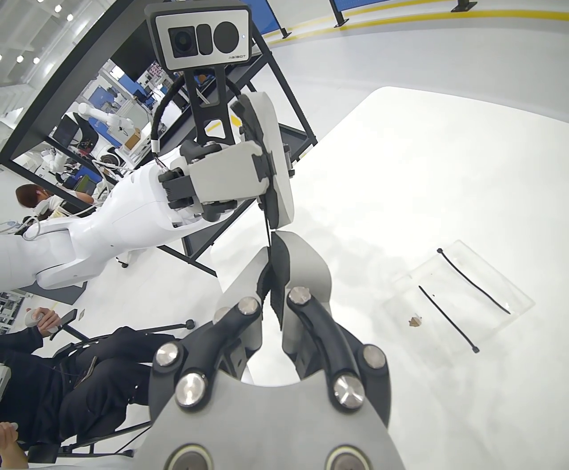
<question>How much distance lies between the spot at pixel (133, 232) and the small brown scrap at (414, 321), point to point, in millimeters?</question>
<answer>383 mm</answer>
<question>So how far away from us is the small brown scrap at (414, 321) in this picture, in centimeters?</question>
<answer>25.6 cm</answer>
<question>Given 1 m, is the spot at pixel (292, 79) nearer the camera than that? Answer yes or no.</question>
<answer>no</answer>
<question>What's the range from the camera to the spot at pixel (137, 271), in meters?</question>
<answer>2.047 m</answer>
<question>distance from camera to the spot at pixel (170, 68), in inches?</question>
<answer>5.4 in</answer>
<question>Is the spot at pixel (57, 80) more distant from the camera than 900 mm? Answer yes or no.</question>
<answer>no</answer>
